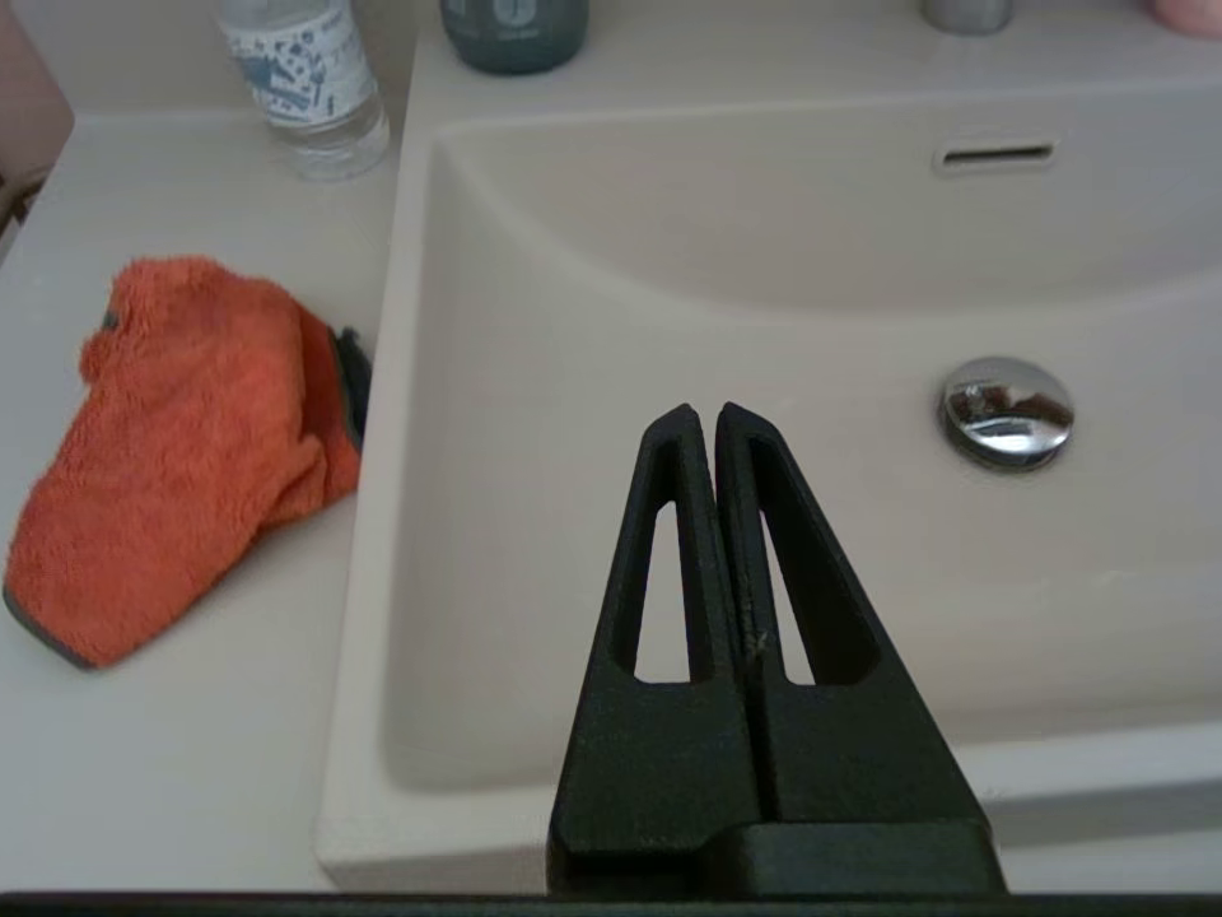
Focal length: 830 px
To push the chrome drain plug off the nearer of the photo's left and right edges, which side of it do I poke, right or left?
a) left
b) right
a

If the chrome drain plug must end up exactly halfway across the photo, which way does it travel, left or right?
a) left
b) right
a

